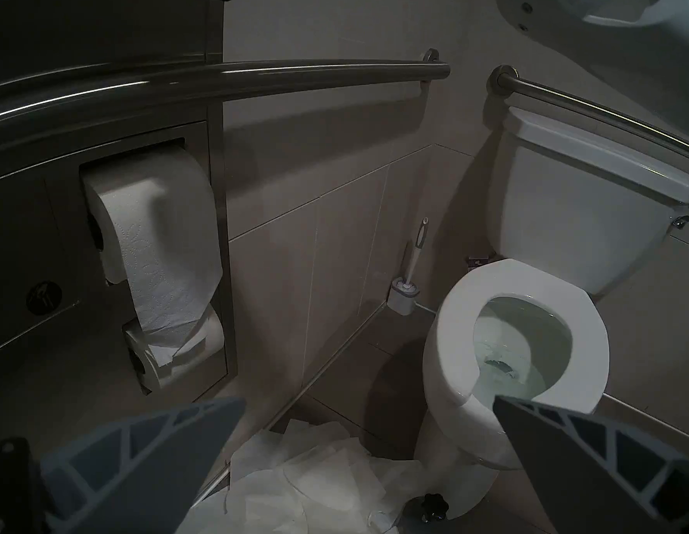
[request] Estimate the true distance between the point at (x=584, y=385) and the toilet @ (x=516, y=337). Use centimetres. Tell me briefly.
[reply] Just about 29.5 cm.
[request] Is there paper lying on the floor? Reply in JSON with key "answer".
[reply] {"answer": "yes"}
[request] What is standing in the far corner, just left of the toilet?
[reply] It is a toilet brush in a white holder.
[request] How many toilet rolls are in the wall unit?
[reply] There are two.
